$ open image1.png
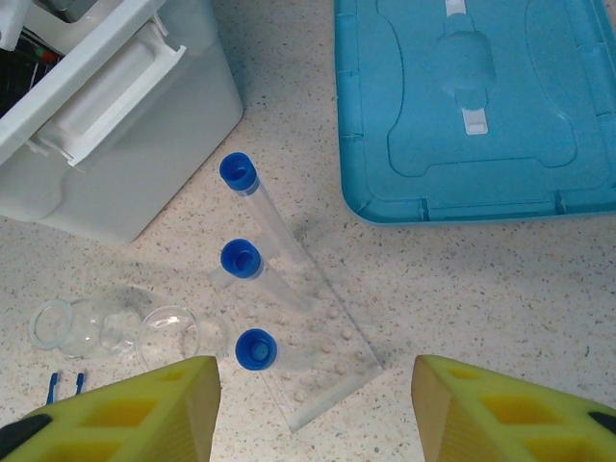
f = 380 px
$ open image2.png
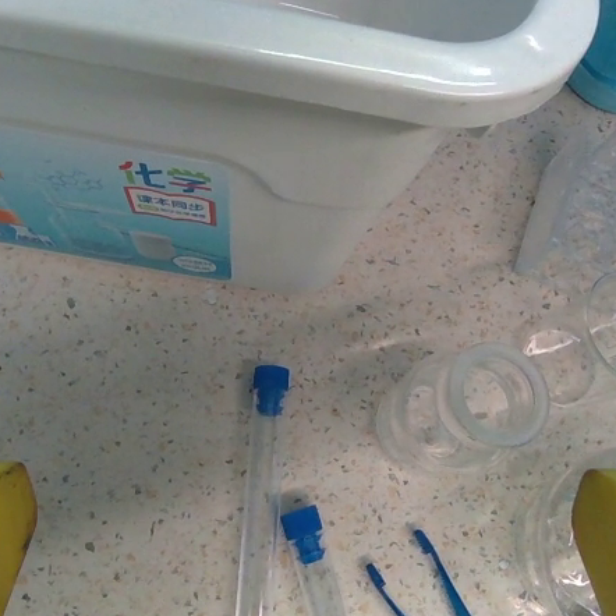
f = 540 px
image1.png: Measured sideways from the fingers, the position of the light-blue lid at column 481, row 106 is 153 mm right.
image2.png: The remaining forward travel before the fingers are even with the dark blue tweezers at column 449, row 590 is 74 mm.
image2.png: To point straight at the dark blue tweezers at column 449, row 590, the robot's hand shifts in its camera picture down.
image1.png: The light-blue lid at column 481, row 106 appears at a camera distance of 339 mm.
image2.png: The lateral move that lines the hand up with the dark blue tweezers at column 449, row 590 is 60 mm right.
